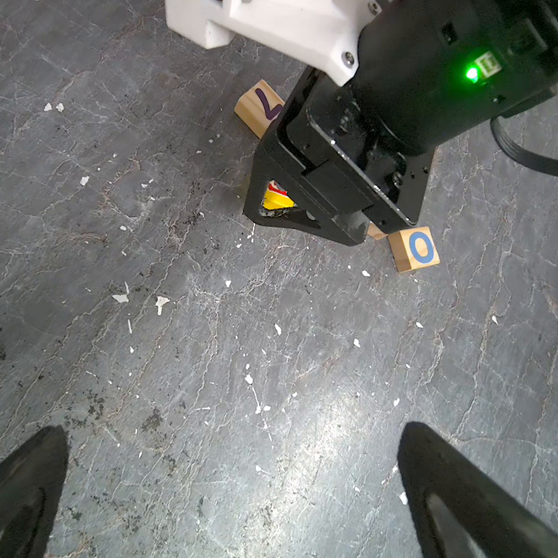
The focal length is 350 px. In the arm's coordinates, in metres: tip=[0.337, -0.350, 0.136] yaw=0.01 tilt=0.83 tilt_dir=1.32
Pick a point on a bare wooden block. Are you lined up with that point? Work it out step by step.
Bare wooden block: pixel (259, 105)
Going straight down, the gripper lands at: (180, 410)
Error right in the picture ≈ 0.049 m
Error up in the picture ≈ 0.200 m
Picture right, in the arm's axes = (cos(yaw), sin(yaw)) = (cos(0.01), sin(0.01)) = (1.000, 0.010)
Picture up, in the arm's axes = (-sin(yaw), cos(yaw)) = (-0.010, 1.000)
Move = error right · picture right + error up · picture up = 0.049 · (1.000, 0.010) + 0.200 · (-0.010, 1.000) = (0.047, 0.200) m
New position = tip + move = (0.337, -0.350) + (0.047, 0.200) = (0.384, -0.150) m
Distance to move = √(0.047² + 0.200²) = 0.205 m
Lined up (within 0.02 m)? 0.205 ≥ 0.02, so no
